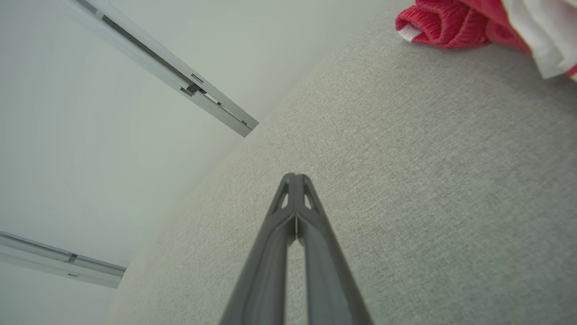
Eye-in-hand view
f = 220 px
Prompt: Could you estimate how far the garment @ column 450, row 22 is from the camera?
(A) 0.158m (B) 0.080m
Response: A

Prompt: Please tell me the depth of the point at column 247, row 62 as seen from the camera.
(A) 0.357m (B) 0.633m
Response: B

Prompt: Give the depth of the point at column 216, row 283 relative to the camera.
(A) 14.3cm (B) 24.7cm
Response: B

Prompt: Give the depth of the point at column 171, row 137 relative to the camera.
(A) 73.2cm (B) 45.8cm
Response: A

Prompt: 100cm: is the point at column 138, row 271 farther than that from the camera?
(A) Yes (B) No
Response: B

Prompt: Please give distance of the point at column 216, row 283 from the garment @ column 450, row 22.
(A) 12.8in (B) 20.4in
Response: A

